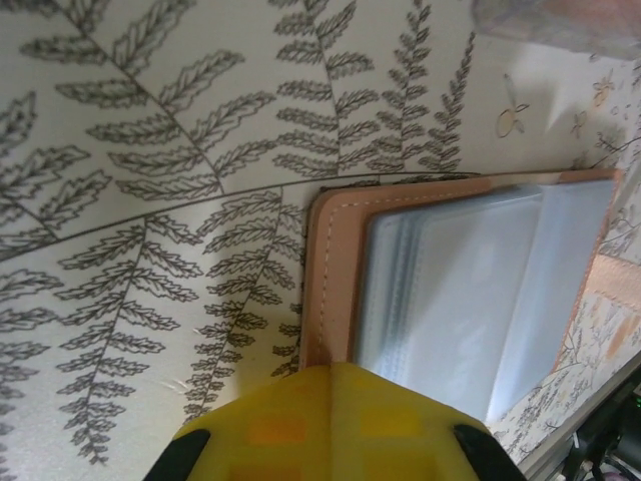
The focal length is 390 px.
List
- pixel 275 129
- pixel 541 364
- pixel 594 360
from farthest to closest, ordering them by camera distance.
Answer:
pixel 594 360
pixel 541 364
pixel 275 129

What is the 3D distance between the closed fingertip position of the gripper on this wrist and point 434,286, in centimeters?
3.5

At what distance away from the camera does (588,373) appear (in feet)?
0.94

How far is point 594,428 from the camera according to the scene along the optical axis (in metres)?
0.35

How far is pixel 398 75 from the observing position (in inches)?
3.20

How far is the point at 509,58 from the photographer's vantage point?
0.10 metres

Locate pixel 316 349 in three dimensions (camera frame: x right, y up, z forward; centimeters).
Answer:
(-0.2, -2.4, 8.8)

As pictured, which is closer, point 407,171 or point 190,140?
point 190,140

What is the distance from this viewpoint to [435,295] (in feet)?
0.32

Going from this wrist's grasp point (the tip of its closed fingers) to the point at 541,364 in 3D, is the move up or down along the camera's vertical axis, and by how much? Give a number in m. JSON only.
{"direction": "down", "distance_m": 0.020}

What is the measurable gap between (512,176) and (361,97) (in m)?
0.07

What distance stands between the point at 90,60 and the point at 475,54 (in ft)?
0.27

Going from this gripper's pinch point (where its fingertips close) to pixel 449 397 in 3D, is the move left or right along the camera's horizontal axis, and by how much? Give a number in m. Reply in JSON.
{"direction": "right", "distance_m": 0.037}

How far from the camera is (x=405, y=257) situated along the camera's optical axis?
0.09 m

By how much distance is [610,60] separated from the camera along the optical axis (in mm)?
140

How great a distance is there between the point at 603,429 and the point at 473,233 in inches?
15.17

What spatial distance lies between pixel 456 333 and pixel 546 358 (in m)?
0.09

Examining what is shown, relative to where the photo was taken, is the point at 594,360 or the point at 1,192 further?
the point at 594,360

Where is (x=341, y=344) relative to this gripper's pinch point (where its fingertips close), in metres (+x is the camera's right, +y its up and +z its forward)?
(0.002, 0.010, -0.003)

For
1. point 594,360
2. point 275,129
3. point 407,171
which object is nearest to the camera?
point 275,129

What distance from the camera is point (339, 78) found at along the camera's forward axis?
0.07 meters

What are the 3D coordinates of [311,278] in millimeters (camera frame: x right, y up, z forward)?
(-2, -8, 81)

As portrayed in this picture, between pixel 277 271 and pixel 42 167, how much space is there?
0.139 feet

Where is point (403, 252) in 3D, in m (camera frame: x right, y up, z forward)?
(0.018, -0.002, 0.087)

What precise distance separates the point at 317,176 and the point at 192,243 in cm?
2.7

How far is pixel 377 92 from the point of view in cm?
7.9

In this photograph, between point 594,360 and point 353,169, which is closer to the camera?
point 353,169
